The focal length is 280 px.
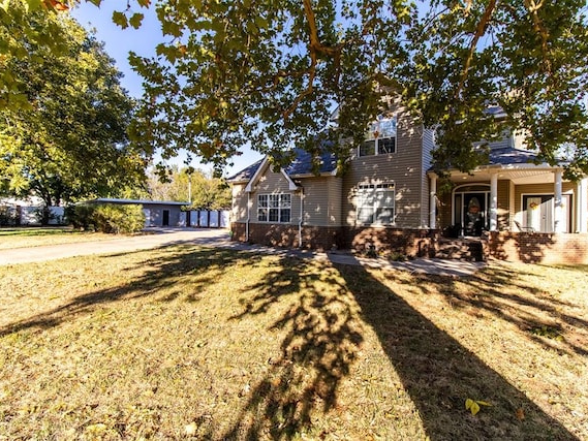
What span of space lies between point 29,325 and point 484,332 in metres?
7.05

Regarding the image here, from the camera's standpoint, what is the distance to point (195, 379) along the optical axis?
3.09 m

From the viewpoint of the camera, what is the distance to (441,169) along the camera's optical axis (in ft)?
36.1

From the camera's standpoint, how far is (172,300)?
5715 millimetres

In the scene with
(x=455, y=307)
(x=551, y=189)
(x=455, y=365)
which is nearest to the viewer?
(x=455, y=365)

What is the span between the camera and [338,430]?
241 cm

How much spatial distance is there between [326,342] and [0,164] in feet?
54.0

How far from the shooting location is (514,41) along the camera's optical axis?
6.02 meters

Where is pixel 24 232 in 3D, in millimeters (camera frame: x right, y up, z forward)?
(-19080, -879, 20110)

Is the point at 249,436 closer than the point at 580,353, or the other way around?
the point at 249,436

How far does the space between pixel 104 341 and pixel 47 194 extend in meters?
33.2

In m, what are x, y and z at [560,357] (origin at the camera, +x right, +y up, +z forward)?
(3.41, -1.76, 3.62)

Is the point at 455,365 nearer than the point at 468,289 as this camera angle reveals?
Yes

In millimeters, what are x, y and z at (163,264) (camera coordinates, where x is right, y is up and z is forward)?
(-4273, -1459, 9320)

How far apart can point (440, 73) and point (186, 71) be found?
230 inches

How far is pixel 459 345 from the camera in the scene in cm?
390

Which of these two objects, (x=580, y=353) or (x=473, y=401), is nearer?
(x=473, y=401)

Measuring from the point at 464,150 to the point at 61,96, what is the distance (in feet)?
52.2

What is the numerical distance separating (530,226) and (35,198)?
46677 millimetres

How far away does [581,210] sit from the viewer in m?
10.6

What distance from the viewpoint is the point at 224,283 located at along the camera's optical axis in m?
6.99

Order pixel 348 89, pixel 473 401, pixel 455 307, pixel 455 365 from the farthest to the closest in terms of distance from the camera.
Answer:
pixel 348 89, pixel 455 307, pixel 455 365, pixel 473 401

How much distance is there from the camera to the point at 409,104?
7.09 m
